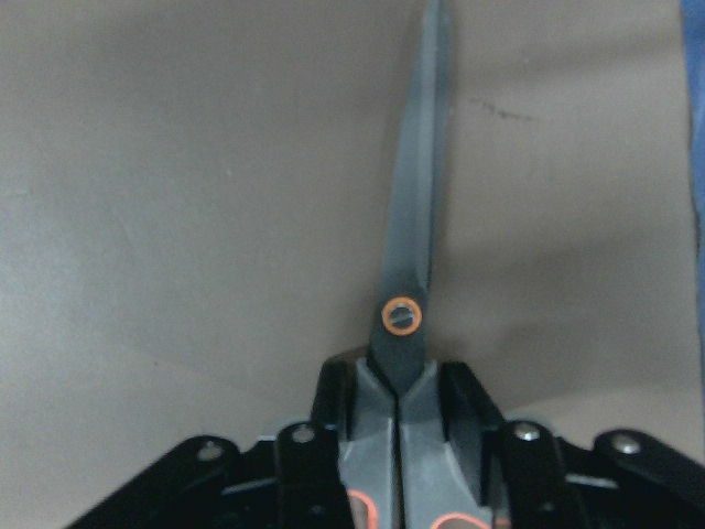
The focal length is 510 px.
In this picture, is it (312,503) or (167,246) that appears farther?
(167,246)

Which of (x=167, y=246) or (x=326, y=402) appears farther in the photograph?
(x=167, y=246)

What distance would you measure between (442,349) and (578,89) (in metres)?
0.079

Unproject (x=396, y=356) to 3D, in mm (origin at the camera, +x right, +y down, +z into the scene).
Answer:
(11, 26, 141)

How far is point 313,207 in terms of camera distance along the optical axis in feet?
0.473

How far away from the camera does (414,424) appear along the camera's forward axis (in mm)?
136

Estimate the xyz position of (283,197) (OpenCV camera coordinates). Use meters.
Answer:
(-0.021, -0.019, 0.144)

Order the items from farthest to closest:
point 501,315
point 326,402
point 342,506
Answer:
point 501,315 → point 326,402 → point 342,506

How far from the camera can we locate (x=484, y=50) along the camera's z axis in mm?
131

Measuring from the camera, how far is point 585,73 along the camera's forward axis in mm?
133

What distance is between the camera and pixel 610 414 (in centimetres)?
14.9

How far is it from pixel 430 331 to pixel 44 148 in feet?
0.405

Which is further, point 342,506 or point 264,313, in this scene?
point 264,313

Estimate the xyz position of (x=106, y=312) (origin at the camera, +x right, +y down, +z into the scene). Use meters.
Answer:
(-0.075, 0.015, 0.153)

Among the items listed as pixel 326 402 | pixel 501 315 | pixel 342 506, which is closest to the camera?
pixel 342 506

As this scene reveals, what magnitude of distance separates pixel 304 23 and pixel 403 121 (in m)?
0.037

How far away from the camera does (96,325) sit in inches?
6.04

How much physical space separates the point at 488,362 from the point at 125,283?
109 mm

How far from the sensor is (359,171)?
0.465 ft

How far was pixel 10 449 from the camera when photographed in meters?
0.157

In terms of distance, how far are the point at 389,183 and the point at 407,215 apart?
0.010 m

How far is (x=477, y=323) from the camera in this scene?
0.144 meters

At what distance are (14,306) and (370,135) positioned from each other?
0.120 meters
